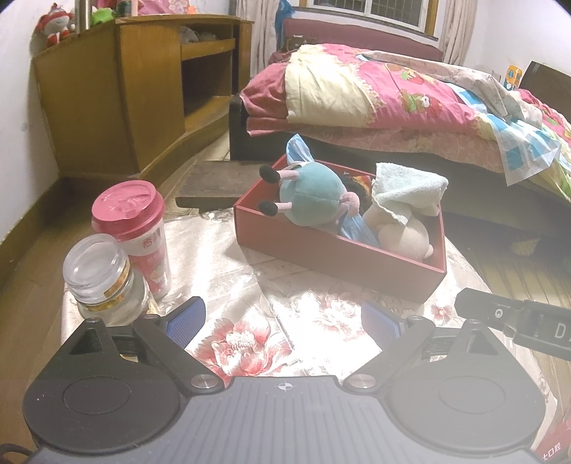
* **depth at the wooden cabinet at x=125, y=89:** 564 mm
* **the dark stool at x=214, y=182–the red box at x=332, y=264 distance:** 317 mm
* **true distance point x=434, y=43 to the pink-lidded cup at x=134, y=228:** 3348 mm
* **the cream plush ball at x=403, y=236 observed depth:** 316 mm
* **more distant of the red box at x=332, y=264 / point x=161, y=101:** point x=161, y=101
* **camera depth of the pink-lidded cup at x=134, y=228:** 220 mm
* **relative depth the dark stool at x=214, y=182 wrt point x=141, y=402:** 484 mm
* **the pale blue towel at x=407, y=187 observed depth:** 316 mm
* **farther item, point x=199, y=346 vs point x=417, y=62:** point x=417, y=62
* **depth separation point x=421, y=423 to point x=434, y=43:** 1948 mm
